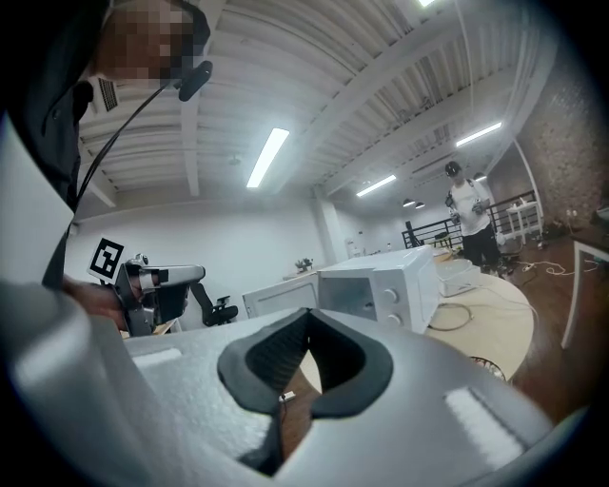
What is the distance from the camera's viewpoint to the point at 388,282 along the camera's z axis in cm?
34.3

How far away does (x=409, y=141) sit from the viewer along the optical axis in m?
2.06

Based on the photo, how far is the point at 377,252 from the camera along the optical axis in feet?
16.70

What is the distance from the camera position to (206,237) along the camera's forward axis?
7.981 ft

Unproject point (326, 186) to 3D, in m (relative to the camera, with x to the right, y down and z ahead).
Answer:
(0.510, -1.494, 3.916)

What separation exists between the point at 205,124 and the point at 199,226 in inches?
71.69

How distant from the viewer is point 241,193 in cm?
293.6

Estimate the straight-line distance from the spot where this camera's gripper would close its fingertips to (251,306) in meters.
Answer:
0.51

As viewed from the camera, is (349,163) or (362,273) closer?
(362,273)

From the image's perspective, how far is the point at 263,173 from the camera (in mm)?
1905

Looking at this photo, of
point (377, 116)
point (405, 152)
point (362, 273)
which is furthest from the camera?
point (405, 152)

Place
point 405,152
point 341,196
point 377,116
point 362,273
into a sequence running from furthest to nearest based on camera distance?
point 341,196, point 405,152, point 377,116, point 362,273

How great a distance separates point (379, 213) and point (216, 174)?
540.1cm

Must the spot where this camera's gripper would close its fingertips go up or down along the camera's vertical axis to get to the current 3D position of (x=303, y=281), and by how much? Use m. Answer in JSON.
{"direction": "down", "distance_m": 0.133}

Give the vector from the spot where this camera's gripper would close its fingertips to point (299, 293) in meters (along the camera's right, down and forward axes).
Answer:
(-0.035, 0.186, 0.513)

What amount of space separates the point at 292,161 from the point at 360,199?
3.49 meters

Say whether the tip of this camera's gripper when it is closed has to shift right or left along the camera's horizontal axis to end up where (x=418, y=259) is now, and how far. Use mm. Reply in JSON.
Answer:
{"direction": "right", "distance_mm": 340}

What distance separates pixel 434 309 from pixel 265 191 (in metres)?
3.52

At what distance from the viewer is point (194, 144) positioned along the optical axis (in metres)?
1.35

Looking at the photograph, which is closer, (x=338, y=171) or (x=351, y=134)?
(x=351, y=134)

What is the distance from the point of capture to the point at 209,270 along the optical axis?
2.37 metres

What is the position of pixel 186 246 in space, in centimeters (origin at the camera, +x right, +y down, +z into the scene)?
(-225.7, 13.0, 221.5)

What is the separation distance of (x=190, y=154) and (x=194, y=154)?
0.05 m

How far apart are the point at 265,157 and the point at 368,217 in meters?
4.55

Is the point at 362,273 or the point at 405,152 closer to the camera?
the point at 362,273

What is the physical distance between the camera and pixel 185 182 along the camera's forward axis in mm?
2192

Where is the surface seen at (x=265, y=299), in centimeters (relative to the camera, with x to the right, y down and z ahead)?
(-17.2, 23.9, 54.5)
